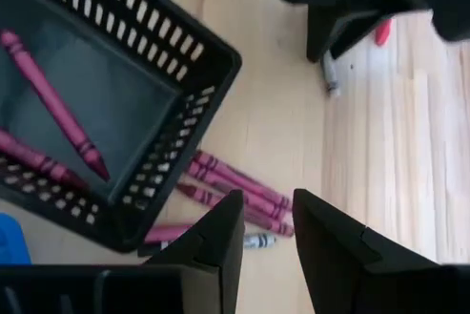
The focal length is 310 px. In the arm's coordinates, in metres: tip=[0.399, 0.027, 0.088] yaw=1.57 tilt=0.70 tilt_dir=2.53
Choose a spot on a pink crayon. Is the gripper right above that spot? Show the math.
Pink crayon: pixel (211, 162)
Going straight down, the gripper lands at: (194, 203)
Gap right in the image ~ 0.010 m
Gap up in the image ~ 0.027 m
Image right, in the arm's axes = (cos(yaw), sin(yaw)) = (cos(1.57), sin(1.57)) = (0.001, 1.000)
Image up, in the arm's axes = (-sin(yaw), cos(yaw)) = (-1.000, 0.001)
Move = gap right * image right + gap up * image up = 0.010 * (0.001, 1.000) + 0.027 * (-1.000, 0.001) = (-0.027, 0.010) m
Goal = tip + move = (0.399, 0.027) + (-0.027, 0.010) = (0.372, 0.037) m
Length of the move = sqrt((-0.027)**2 + 0.010**2) = 0.029 m
Lined up (within 0.02 m)? 0.029 >= 0.02, so no
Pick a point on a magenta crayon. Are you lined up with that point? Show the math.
Magenta crayon: pixel (30, 70)
Going straight down, the gripper lands at: (194, 203)
Gap right in the image ~ -0.094 m
Gap up in the image ~ 0.069 m
Image right, in the arm's axes = (cos(yaw), sin(yaw)) = (cos(1.57), sin(1.57)) = (0.001, 1.000)
Image up, in the arm's axes = (-sin(yaw), cos(yaw)) = (-1.000, 0.001)
Move = gap right * image right + gap up * image up = -0.094 * (0.001, 1.000) + 0.069 * (-1.000, 0.001) = (-0.069, -0.094) m
Goal = tip + move = (0.399, 0.027) + (-0.069, -0.094) = (0.330, -0.067) m
Length of the move = sqrt((-0.069)**2 + (-0.094)**2) = 0.117 m
Lined up (within 0.02 m)? 0.117 >= 0.02, so no
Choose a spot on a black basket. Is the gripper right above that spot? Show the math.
Black basket: pixel (109, 8)
Going straight down, the gripper lands at: (194, 203)
Gap right in the image ~ -0.059 m
Gap up in the image ~ 0.103 m
Image right, in the arm's axes = (cos(yaw), sin(yaw)) = (cos(1.57), sin(1.57)) = (0.001, 1.000)
Image up, in the arm's axes = (-sin(yaw), cos(yaw)) = (-1.000, 0.001)
Move = gap right * image right + gap up * image up = -0.059 * (0.001, 1.000) + 0.103 * (-1.000, 0.001) = (-0.103, -0.059) m
Goal = tip + move = (0.399, 0.027) + (-0.103, -0.059) = (0.296, -0.032) m
Length of the move = sqrt((-0.103)**2 + (-0.059)**2) = 0.119 m
Lined up (within 0.02 m)? 0.119 >= 0.02, so no
